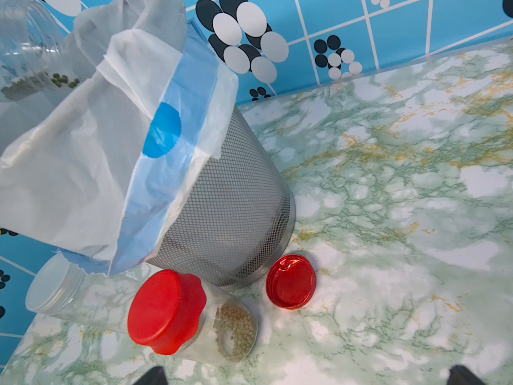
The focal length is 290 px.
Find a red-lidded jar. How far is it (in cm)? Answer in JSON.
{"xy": [190, 321], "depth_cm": 26.3}
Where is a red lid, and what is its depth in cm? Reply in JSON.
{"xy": [170, 300], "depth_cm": 26.0}
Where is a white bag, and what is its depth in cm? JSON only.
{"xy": [75, 168], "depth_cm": 19.1}
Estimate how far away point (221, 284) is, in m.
0.385
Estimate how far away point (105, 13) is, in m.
0.311
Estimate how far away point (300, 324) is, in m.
0.333
